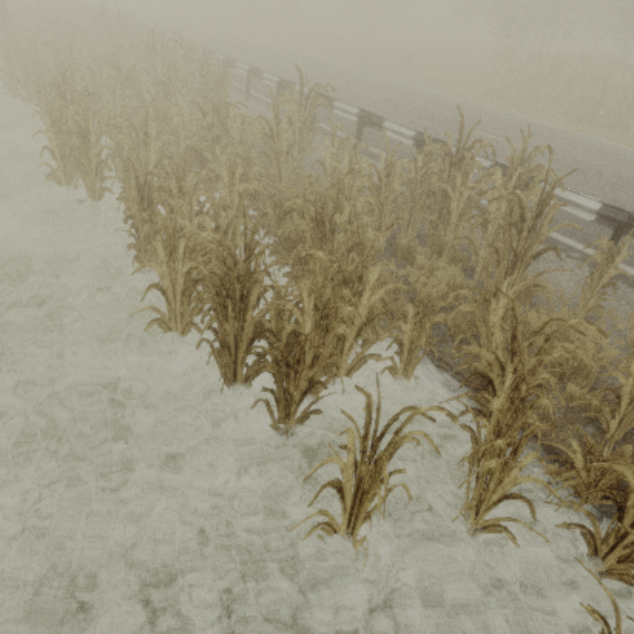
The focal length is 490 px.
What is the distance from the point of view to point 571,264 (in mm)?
8169

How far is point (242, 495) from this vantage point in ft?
14.7

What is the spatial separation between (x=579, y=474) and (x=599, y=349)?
9.29ft

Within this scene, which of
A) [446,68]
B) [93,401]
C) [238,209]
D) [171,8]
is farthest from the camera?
[171,8]

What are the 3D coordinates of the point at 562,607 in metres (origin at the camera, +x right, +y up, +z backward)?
(1.88, -2.27, -4.13)

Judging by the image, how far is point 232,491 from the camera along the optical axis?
4512mm

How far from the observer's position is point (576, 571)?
4383 millimetres

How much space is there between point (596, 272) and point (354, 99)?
11903 mm

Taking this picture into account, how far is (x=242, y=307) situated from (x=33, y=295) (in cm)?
385

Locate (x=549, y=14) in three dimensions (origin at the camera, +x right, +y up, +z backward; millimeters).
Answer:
(11516, 15250, -26694)

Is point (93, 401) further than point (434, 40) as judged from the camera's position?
No

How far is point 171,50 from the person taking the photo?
13.9m

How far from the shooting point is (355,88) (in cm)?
1777

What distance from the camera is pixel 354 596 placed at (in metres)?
3.92

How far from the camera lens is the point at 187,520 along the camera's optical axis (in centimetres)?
421

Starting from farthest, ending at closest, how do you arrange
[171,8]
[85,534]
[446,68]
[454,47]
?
[171,8]
[454,47]
[446,68]
[85,534]

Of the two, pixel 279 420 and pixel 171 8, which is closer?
pixel 279 420

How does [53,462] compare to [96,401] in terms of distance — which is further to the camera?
[96,401]

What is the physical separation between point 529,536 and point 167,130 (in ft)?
30.0

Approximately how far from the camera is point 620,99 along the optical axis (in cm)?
1736

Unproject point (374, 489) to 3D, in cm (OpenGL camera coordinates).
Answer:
(36, -117, -341)

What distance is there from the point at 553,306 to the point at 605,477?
312 cm

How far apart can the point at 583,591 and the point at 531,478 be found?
1314mm
